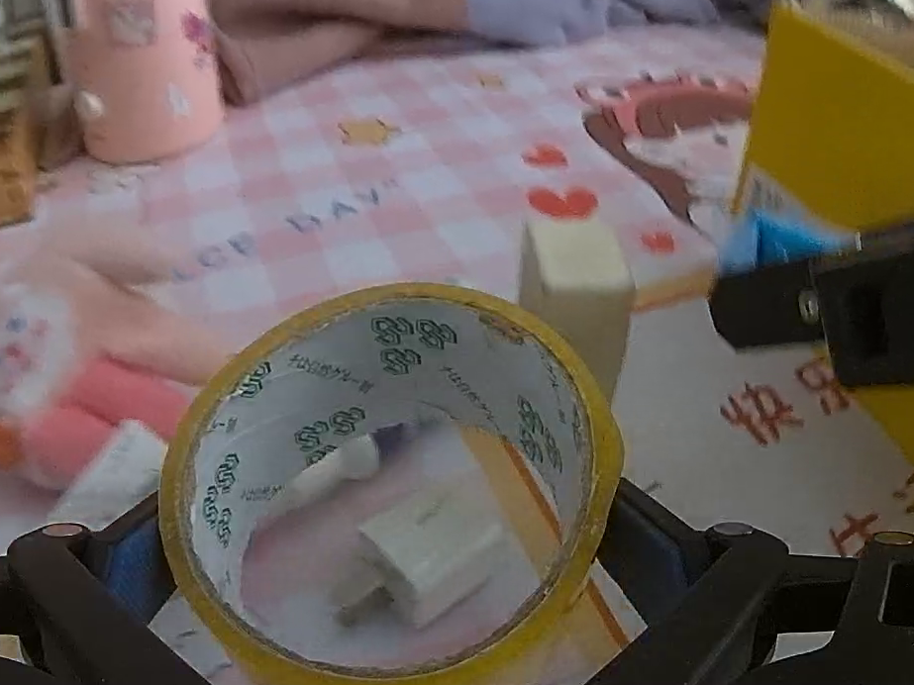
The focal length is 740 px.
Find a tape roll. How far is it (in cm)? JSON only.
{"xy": [388, 354], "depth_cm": 15.4}
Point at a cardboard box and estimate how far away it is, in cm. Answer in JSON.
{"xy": [872, 127], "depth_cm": 20.9}
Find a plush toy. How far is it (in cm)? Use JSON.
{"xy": [80, 354], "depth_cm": 20.5}
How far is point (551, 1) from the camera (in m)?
0.513
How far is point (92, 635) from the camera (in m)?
0.070
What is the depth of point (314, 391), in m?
0.152
